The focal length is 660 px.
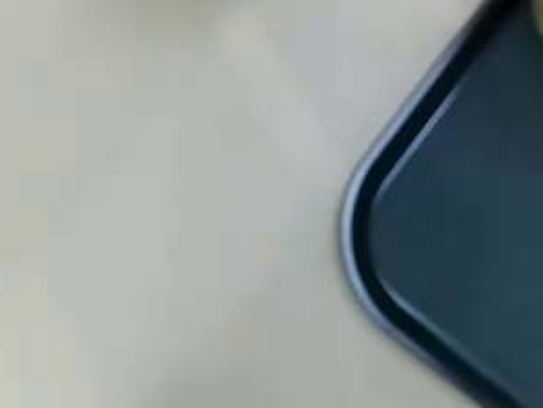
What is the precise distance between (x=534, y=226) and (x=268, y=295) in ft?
0.44

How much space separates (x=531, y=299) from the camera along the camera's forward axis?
0.30 meters

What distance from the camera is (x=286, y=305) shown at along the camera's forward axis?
313mm

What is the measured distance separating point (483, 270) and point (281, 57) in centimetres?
14.2

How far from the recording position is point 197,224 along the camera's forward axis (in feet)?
1.04

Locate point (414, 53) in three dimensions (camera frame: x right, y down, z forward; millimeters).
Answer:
(71, -75, 321)

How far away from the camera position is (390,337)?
12.15 inches

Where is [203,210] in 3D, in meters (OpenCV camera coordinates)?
(-0.033, 0.003, 0.319)

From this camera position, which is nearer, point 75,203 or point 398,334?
point 398,334

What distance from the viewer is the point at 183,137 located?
32.3 cm

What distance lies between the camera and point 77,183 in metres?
0.32

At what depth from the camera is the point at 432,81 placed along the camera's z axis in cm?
30.6

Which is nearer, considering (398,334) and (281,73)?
(398,334)

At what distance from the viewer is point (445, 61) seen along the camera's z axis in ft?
1.00

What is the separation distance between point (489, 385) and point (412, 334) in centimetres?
4.7

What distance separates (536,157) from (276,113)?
0.13 meters

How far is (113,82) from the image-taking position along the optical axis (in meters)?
0.33

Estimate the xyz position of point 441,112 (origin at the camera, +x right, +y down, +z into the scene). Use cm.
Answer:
(8.3, -4.6, 31.5)

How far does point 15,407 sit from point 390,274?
0.662 ft

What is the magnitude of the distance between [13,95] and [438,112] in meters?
0.22
